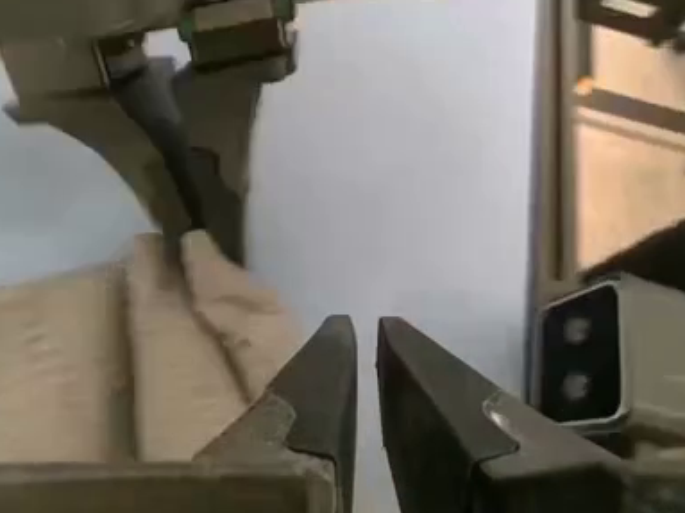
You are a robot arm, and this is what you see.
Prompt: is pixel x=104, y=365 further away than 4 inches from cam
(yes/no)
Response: Yes

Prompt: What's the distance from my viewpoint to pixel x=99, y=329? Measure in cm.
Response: I'd estimate 18.4 centimetres.

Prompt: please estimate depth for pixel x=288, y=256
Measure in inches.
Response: I'd say 8.4 inches.

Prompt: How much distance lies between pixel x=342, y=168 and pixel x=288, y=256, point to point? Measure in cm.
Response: It comes to 4.6 centimetres.

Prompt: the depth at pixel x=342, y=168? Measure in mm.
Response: About 235 millimetres from the camera.

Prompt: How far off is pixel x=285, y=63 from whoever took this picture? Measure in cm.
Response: 15.1 centimetres or so.

